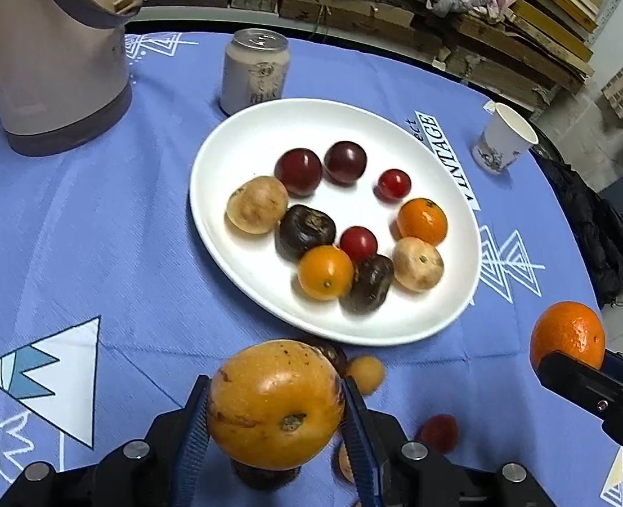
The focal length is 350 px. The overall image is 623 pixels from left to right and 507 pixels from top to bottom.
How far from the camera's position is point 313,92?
0.402 meters

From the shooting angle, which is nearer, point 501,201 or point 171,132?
point 171,132

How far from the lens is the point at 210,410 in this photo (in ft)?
0.296

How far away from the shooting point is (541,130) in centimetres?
140.6

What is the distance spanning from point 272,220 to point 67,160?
0.219m

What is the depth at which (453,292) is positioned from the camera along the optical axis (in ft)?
0.884

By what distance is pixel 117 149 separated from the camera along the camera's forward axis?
0.287 metres

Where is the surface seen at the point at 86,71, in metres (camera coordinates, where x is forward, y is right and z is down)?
(0.232, -0.193, -0.173)

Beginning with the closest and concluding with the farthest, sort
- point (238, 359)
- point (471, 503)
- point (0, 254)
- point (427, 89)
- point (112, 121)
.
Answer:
point (471, 503) → point (238, 359) → point (0, 254) → point (112, 121) → point (427, 89)

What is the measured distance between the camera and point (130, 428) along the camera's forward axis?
175 mm

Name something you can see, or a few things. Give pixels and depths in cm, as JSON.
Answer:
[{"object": "cloth", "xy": [50, 228], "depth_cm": 22.6}, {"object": "yellow fruit", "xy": [275, 403], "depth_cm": 8.8}]

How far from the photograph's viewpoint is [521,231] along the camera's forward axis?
0.385 m

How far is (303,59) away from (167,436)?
0.495 meters

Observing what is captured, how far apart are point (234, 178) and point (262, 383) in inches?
8.87

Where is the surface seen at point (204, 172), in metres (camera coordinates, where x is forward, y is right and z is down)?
(0.257, -0.082, -0.065)

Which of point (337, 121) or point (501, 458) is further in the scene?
point (337, 121)

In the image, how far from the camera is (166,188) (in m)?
0.270

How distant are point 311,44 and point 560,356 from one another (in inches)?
20.78
